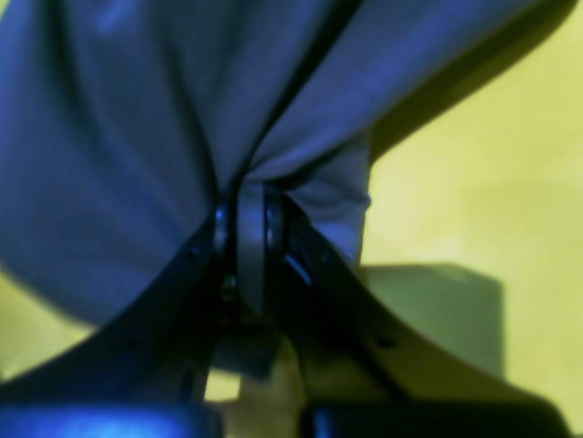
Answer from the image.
<question>Camera distance of pixel 535,168? [inches]</question>
<answer>4.1 in</answer>
<question>Tell me the distance between pixel 545,114 and pixel 511,156. [inches]</question>
<answer>0.6 in</answer>
<question>So how far is pixel 102,202 from pixel 360,137? [inches]</question>
<answer>4.0 in</answer>
<question>Depth to pixel 178,90, please. [inches]</question>
<answer>4.4 in</answer>
<question>How far does pixel 102,202 lie from the point of view of this shot? [inches]</question>
<answer>5.0 in</answer>
